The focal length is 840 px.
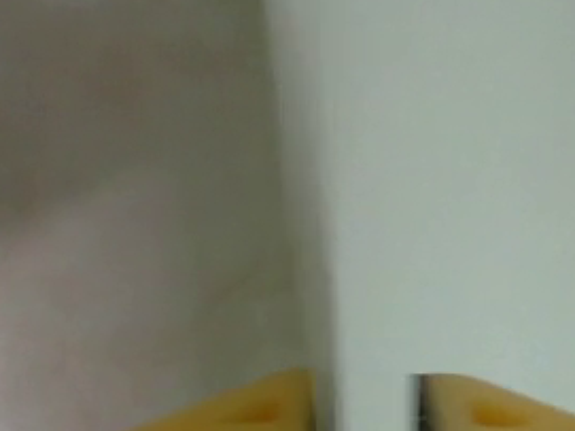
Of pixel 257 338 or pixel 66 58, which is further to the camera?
pixel 257 338

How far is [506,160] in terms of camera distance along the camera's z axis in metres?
0.175

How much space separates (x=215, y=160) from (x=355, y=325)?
4.5cm

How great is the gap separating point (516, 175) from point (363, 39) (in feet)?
0.171

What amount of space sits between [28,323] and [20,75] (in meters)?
0.035

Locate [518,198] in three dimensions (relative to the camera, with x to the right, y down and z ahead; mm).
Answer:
(50, -4, 179)

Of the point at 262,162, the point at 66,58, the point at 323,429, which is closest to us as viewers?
the point at 323,429

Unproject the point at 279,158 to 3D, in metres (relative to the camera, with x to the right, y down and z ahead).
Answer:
(-0.001, -0.010, 0.142)

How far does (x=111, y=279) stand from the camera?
0.130 meters

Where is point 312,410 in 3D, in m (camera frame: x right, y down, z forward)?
(0.003, 0.018, 0.083)

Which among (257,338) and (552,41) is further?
(552,41)

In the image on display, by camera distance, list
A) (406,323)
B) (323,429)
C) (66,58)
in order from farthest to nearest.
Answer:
(406,323)
(66,58)
(323,429)

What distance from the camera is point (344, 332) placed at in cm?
15.8

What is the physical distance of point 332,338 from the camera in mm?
153

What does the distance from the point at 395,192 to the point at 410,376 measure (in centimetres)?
3.8

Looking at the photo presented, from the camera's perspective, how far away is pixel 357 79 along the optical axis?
0.148 meters

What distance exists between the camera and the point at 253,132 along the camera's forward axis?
0.454 ft

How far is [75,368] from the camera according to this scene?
0.130 metres

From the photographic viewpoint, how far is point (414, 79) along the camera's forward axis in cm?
15.6

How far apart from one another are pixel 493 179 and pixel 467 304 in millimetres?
27

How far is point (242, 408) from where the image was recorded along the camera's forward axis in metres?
0.084

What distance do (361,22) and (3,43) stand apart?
2.43 inches
